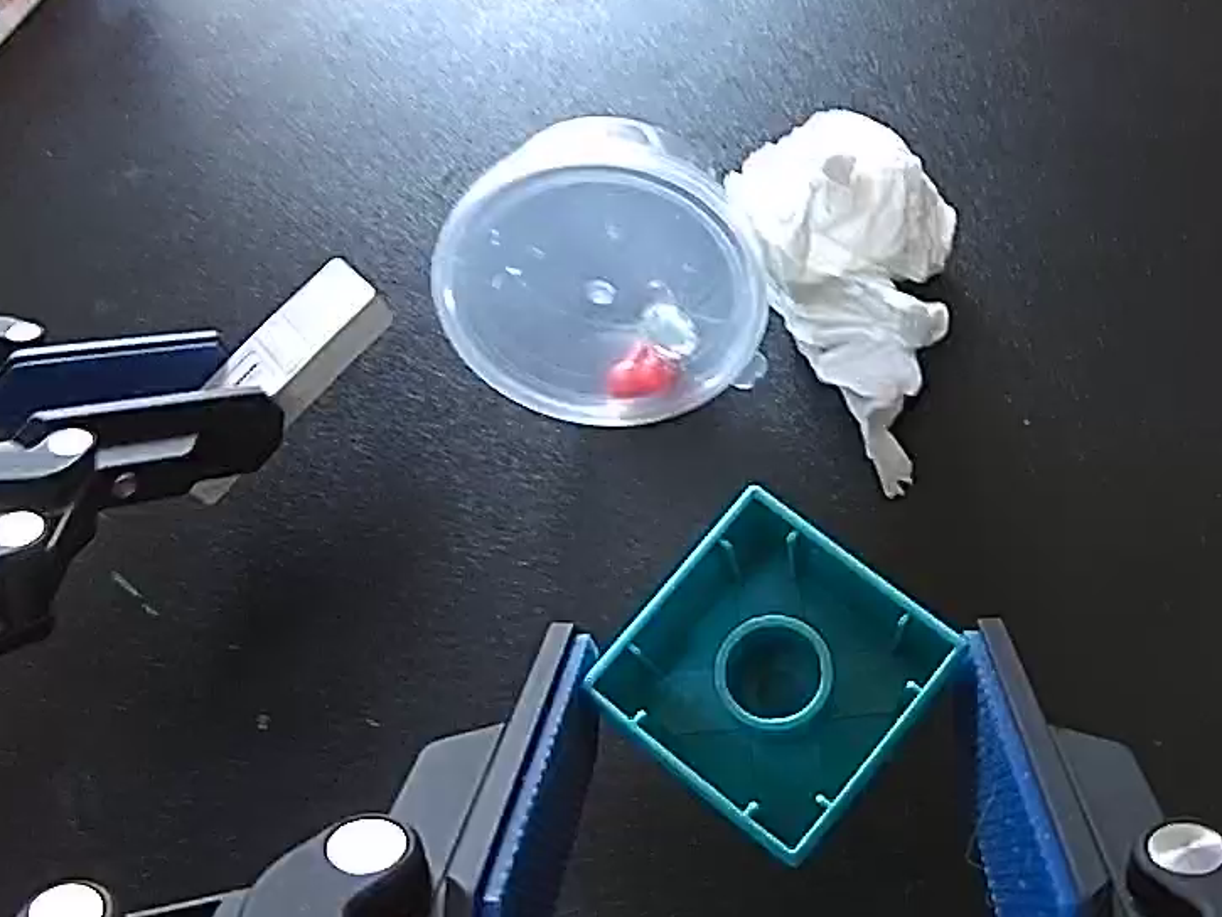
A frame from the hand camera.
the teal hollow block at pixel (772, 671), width 3.1 centimetres
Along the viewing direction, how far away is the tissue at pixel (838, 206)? 18.3 centimetres
